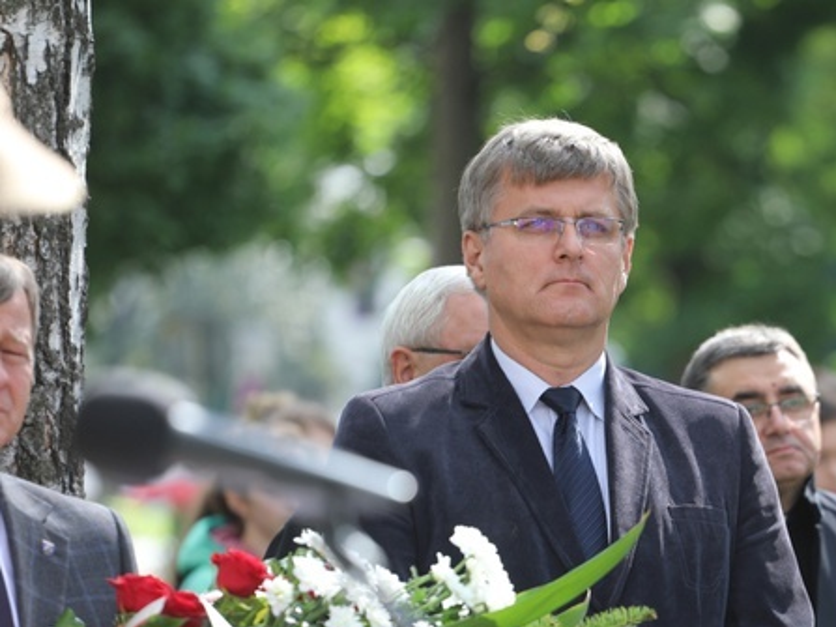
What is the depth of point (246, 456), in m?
5.129
